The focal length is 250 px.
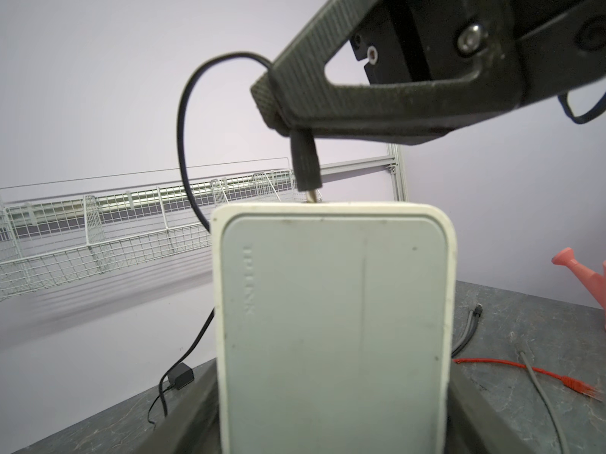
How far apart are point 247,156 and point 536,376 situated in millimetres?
717

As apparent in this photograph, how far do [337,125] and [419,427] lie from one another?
0.286 ft

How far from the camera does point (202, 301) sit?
2.182 ft

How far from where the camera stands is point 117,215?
1.890ft

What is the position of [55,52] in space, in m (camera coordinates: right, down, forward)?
(-0.462, -0.308, 0.525)

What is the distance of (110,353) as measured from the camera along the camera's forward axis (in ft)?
1.914

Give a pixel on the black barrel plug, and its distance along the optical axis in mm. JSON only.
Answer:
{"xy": [307, 165], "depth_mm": 81}

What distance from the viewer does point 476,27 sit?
0.243ft

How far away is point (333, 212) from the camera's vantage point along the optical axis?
70 millimetres

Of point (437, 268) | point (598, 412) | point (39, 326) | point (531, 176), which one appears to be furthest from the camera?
point (531, 176)

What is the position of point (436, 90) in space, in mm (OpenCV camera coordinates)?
(41, -39, 75)

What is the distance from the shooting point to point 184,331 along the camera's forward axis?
645mm

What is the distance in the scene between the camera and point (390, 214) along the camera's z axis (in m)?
0.068

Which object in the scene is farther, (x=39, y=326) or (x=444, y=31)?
(x=39, y=326)

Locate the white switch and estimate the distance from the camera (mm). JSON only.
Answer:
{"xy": [332, 314], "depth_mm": 72}

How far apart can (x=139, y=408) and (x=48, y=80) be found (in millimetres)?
607

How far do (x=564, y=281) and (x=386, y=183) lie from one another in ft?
1.871

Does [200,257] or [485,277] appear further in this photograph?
[485,277]

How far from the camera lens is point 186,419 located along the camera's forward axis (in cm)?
7.0
